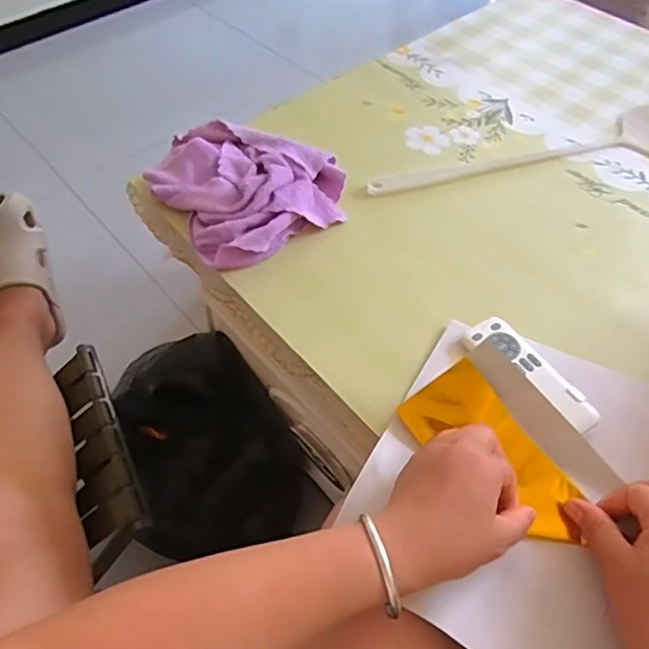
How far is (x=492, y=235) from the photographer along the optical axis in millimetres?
606

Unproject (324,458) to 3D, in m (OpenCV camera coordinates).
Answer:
(0.001, 0.176, 0.736)

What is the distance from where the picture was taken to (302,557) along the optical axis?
330mm

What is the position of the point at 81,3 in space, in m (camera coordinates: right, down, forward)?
(-0.935, -1.232, 2.157)

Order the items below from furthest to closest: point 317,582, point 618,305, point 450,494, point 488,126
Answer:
point 488,126 → point 618,305 → point 450,494 → point 317,582

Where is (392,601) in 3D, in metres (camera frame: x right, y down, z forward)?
(0.041, 0.165, 0.335)

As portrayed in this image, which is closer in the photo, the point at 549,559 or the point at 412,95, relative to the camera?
the point at 549,559

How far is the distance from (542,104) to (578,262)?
283 millimetres

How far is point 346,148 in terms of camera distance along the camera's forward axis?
68.8cm

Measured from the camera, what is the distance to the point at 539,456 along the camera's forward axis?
0.44 metres

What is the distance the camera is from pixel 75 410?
0.74 m

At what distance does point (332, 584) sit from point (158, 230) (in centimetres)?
48.3

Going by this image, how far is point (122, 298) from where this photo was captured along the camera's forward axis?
1.49 m

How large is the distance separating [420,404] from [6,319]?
2.047 feet

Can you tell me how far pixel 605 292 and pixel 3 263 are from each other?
830 millimetres

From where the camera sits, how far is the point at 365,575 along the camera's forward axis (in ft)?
1.08

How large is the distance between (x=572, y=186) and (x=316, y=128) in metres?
0.31

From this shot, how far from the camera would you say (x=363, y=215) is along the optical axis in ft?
2.05

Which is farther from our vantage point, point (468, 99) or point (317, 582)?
point (468, 99)

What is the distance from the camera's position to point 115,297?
1490 millimetres

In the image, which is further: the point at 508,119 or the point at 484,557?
the point at 508,119

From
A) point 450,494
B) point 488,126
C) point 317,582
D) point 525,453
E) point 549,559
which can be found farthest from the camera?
point 488,126

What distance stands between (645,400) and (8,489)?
607mm
